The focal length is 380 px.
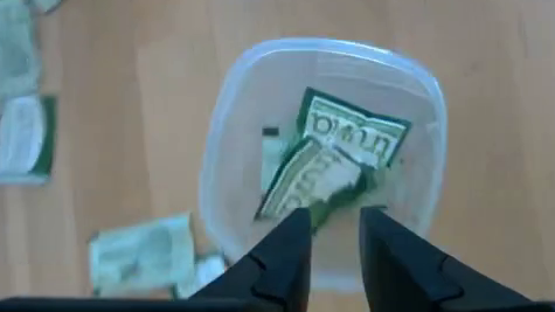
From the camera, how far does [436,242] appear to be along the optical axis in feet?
0.552

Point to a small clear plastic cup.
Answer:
(323, 157)

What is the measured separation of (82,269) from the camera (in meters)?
0.212

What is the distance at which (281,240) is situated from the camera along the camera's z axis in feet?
0.266

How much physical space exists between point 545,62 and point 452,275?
14.9 cm

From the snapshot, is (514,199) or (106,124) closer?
(514,199)

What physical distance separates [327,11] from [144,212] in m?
0.143

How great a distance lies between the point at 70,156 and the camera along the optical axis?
222 millimetres

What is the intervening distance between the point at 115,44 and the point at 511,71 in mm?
209

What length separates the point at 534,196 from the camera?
15.9 cm

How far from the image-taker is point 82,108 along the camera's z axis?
0.223 m

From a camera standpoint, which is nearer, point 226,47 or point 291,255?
point 291,255

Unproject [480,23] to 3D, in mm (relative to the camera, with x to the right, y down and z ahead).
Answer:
(96, -62, 172)

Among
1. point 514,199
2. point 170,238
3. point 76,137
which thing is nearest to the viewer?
point 514,199

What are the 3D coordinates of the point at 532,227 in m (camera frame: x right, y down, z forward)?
(0.113, 0.032, 0.158)

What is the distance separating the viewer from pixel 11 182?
0.229m

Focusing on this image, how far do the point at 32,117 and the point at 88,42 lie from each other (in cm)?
5.5

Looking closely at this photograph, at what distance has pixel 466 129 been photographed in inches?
6.67
